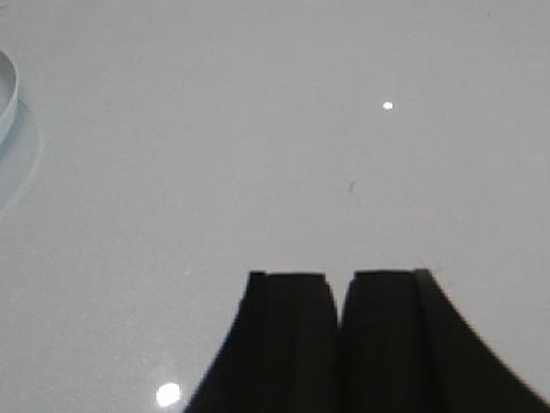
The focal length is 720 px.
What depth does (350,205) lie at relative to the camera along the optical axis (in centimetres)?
34.0

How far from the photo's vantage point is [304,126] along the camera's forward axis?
38.8 cm

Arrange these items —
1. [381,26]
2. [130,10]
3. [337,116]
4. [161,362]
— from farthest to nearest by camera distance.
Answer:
[130,10] > [381,26] > [337,116] > [161,362]

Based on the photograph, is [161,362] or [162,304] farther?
[162,304]

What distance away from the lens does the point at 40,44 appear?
489 millimetres

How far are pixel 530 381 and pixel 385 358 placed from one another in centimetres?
19.4

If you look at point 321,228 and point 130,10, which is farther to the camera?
point 130,10

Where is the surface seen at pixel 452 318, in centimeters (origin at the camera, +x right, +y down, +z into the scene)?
(2.4, 1.5, 9.6)

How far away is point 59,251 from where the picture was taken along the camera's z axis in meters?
0.340

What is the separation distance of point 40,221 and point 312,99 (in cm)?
15.7

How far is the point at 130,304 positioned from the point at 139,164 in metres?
0.093

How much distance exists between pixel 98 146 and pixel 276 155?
99 millimetres

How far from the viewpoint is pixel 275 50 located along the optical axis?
451mm

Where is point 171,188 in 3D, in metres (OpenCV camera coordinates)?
(-0.051, -0.009, 0.362)

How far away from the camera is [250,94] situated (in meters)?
0.417

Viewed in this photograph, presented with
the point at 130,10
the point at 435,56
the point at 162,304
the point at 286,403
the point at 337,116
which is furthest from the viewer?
the point at 130,10

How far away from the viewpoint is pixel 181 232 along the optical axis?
0.339 metres

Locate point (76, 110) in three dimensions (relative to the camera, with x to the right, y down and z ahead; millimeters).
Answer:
(-115, -56, 425)

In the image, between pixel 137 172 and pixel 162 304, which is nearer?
pixel 162 304

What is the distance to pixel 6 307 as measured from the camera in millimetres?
319

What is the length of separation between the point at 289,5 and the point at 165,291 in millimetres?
259

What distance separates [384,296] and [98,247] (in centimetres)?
25.4

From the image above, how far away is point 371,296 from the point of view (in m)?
0.104
